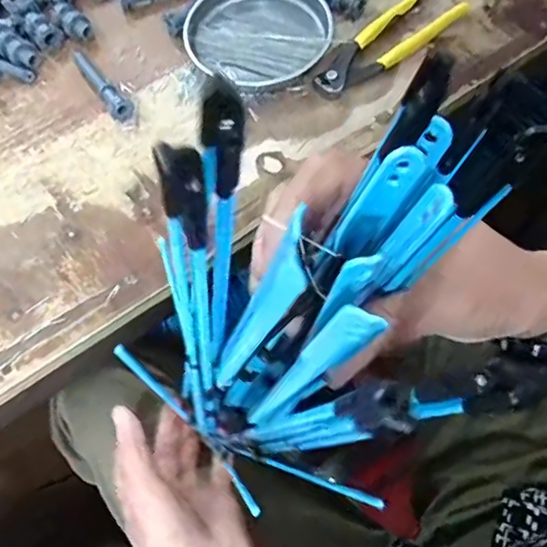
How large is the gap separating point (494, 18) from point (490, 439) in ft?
1.297

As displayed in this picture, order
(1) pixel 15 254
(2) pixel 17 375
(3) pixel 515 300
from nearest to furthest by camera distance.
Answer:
(3) pixel 515 300 < (2) pixel 17 375 < (1) pixel 15 254

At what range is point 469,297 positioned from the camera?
0.204m

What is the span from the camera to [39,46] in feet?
1.719

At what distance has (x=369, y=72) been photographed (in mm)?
489

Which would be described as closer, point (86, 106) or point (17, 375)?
point (17, 375)

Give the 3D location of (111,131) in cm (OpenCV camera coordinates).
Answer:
(-14.1, -12.4, 48.7)

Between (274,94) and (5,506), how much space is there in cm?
75.8

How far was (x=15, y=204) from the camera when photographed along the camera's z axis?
1.508 ft

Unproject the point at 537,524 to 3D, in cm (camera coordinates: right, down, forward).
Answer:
(20.1, 19.1, 40.6)

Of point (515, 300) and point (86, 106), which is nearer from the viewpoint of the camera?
point (515, 300)

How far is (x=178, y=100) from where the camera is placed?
50.0 cm

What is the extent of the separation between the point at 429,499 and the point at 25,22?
595 millimetres

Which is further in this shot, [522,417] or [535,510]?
[522,417]

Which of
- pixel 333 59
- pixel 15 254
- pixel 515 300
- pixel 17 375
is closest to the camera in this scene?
pixel 515 300

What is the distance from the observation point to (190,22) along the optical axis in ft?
1.692

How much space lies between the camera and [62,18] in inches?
20.66

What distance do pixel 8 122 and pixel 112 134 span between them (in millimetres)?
98

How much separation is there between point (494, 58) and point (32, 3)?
1.446 feet

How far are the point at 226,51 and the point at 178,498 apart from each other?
382mm

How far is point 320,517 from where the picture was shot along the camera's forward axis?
18.92 inches

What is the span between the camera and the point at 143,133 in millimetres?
486

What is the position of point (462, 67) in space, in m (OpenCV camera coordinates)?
(0.171, -0.185, 0.486)
